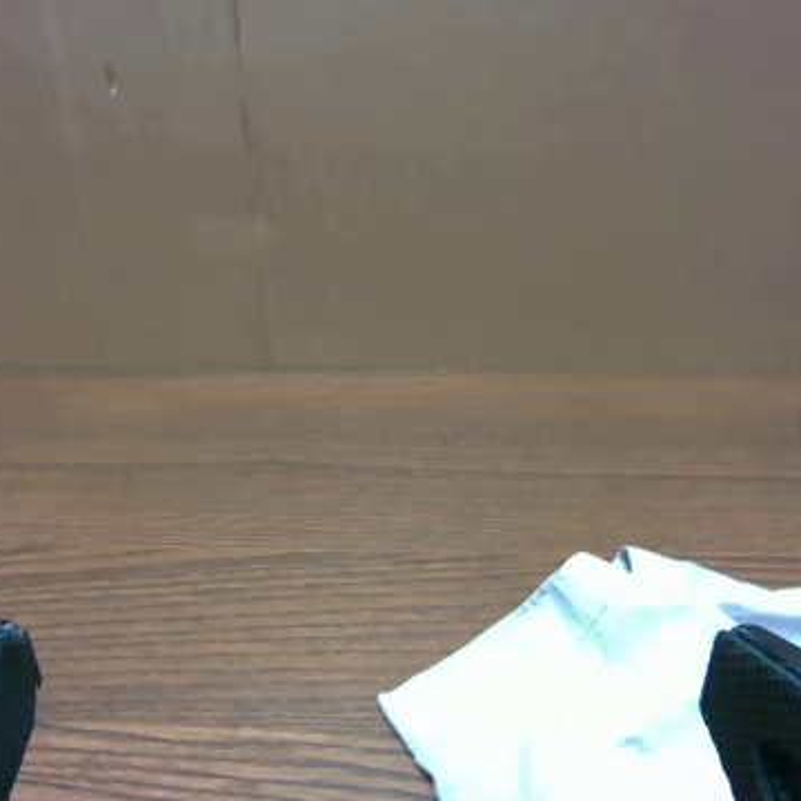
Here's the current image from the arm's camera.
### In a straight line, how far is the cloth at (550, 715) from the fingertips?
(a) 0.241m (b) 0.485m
(a) 0.241m

